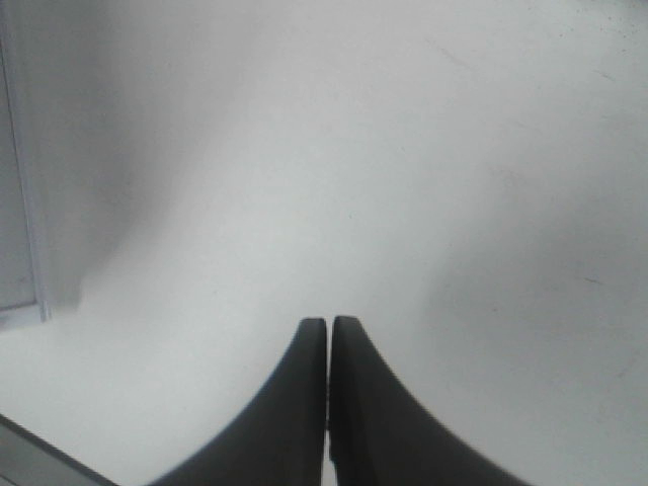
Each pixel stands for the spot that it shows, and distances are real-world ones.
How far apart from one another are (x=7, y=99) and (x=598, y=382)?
12.81 inches

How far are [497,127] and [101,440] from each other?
25.0 cm

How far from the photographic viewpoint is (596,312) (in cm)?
22.8

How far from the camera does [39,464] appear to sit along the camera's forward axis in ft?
0.873

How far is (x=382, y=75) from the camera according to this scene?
0.243 meters

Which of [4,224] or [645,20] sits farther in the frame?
[4,224]

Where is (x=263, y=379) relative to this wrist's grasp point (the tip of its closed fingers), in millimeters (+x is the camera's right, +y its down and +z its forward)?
(-30, 45, 127)

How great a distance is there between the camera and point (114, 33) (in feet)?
0.865

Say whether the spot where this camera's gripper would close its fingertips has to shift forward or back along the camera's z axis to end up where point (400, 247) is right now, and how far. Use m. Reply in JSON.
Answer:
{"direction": "forward", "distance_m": 0.119}

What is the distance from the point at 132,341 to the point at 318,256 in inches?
4.16

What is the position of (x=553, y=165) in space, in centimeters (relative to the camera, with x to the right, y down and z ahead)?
(10.4, -2.6, 23.1)

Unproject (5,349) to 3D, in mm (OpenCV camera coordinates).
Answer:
(-169, 67, 270)

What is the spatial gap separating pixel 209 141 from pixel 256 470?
21.1cm

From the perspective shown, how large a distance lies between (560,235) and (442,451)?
0.187 metres

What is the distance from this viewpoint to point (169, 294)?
10.09 inches

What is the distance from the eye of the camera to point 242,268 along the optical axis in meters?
0.250

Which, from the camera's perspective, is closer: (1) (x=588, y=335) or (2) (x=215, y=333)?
(1) (x=588, y=335)

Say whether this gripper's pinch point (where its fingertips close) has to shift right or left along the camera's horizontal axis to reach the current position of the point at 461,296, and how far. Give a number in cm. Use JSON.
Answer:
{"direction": "right", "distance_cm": 6.3}

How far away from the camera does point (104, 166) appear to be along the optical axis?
263 millimetres

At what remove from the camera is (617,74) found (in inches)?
8.97

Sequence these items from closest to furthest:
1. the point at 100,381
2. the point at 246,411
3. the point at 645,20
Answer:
the point at 246,411, the point at 645,20, the point at 100,381

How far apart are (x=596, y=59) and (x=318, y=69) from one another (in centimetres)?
12.6

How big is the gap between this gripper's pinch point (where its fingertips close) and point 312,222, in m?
0.130

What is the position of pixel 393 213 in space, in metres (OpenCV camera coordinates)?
(0.033, -0.005, 0.241)

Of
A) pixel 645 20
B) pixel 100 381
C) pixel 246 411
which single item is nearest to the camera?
pixel 246 411

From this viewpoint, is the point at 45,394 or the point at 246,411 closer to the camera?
the point at 246,411

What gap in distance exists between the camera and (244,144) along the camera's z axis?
0.251m
